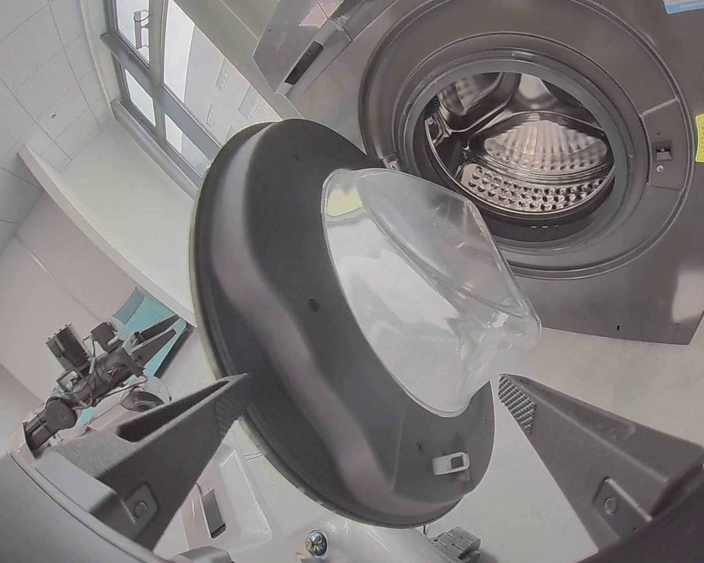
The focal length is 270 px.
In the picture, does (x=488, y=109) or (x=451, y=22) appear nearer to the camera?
(x=451, y=22)

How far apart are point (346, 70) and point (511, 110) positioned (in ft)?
1.319

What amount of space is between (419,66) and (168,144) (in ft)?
12.779

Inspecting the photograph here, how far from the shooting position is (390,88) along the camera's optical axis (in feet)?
0.938

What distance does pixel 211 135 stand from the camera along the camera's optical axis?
2.175 metres

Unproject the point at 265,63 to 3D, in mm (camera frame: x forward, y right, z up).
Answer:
(352, -157, 363)

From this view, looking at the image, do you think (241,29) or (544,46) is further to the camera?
(241,29)

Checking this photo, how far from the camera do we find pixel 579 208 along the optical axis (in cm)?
31.7

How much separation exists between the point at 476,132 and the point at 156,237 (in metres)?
3.578

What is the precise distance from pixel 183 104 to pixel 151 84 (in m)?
0.388

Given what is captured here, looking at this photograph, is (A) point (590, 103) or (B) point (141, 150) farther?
(B) point (141, 150)

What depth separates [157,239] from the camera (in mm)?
2869

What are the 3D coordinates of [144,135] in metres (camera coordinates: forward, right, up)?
(2.632, -2.743, 1.765)

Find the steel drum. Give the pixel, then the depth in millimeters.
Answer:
[540,157], 465 millimeters

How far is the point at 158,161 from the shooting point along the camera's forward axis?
291.0 cm

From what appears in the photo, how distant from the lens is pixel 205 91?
1.609m

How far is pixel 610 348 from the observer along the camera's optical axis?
1.390ft

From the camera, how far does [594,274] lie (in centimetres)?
32.5
